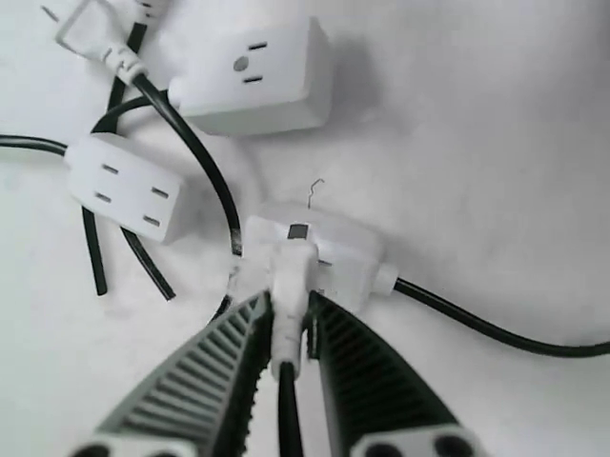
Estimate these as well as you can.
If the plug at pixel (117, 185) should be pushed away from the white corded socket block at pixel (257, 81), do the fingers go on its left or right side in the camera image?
Right.
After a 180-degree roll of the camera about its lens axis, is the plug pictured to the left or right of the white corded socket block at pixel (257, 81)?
Right.
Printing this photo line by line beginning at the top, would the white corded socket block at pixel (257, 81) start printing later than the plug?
No.
